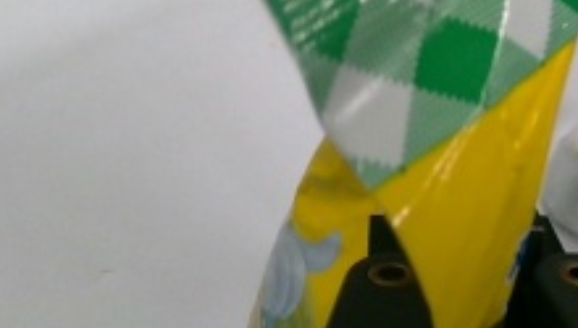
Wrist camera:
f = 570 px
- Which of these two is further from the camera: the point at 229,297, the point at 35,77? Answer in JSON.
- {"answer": "point at 35,77"}
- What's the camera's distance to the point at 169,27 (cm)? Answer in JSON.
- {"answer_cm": 30.3}
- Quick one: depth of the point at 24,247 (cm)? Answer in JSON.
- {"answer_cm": 23.0}
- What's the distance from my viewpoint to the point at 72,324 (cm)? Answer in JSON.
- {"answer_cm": 21.8}
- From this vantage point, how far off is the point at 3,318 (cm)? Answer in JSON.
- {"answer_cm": 21.5}
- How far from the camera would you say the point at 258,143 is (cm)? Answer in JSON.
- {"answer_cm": 27.7}
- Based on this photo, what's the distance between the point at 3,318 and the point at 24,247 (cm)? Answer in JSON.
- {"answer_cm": 2.7}
